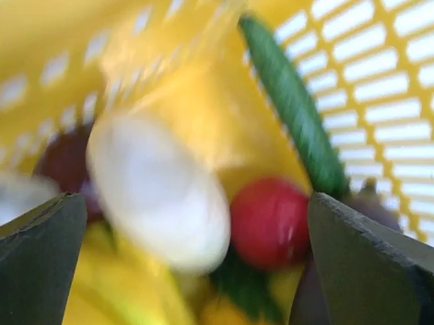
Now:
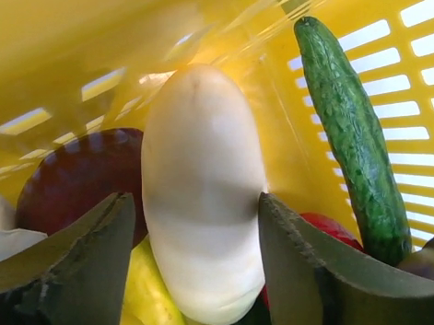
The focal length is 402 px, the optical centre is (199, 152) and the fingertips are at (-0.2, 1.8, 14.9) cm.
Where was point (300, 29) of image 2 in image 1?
[241, 24]
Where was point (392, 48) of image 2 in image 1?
[311, 32]
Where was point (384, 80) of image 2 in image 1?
[311, 59]
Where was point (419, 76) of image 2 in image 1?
[332, 54]
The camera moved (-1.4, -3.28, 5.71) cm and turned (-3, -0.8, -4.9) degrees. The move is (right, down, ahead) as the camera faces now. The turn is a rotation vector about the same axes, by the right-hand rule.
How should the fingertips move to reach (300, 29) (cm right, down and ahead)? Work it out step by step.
In image 1: (241, 24)
Lens distortion: small
With the camera's turn undone = (241, 24) rotated by (3, 0.8, 4.9) degrees = (259, 5)
Disparity in x = 259 - 300 = -41 px
Pixels from centre = 259 - 199 = 60 px
Depth = (focal length · move right - pixels from centre · move ahead) / disparity = (402 · (-1.4) - 60 · 5.71) / (-41) = (-562.8 - 342.6) / (-41) = -905.4 / (-41) = 22.1 cm
Right of the camera = (x - centre x) · depth / focal length = (300 - 199) · 22.1 / 402 = 5.6 cm
Down from the camera = (y - centre y) · depth / focal length = (29 - 152) · 22.1 / 402 = -6.8 cm
From the fingertips = (right, down, depth) - fingertips = (5.6, -6.8, 22.1) - (-0.2, 1.8, 14.9) = (5.8, -8.6, 7.2) cm
Would the fingertips close on that exact spot? no
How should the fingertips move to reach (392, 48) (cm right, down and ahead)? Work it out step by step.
In image 1: (311, 32)
Lens distortion: small
With the camera's turn undone = (311, 32) rotated by (3, 0.8, 4.9) degrees = (330, 19)
Disparity in x = 330 - 392 = -62 px
Pixels from centre = 330 - 199 = 131 px
Depth = (focal length · move right - pixels from centre · move ahead) / disparity = (402 · (-1.4) - 131 · 5.71) / (-62) = (-562.8 - 748.01) / (-62) = -1310.81 / (-62) = 21.1 cm
Right of the camera ≈ 10.3 cm
Down from the camera ≈ -5.5 cm
From the fingertips = (right, down, depth) - fingertips = (10.3, -5.5, 21.1) - (-0.2, 1.8, 14.9) = (10.5, -7.3, 6.2) cm
Would the fingertips close on that exact spot? no
